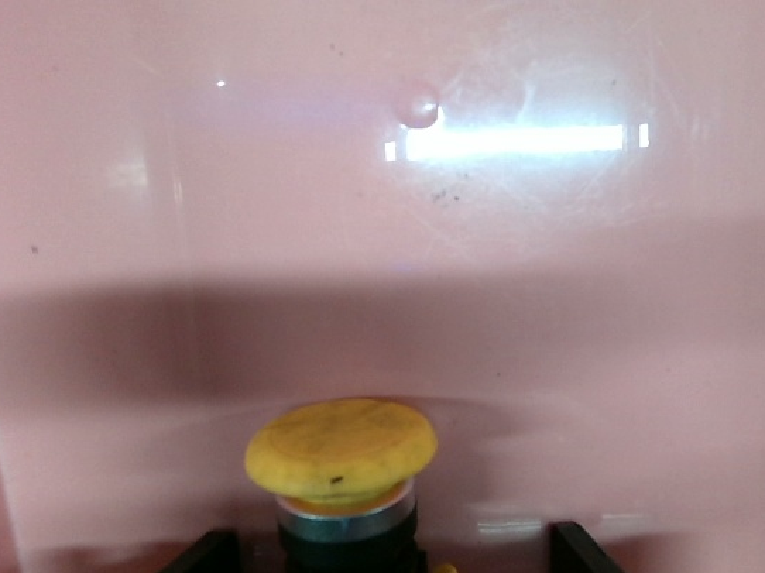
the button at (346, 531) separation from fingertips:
5.6 centimeters.
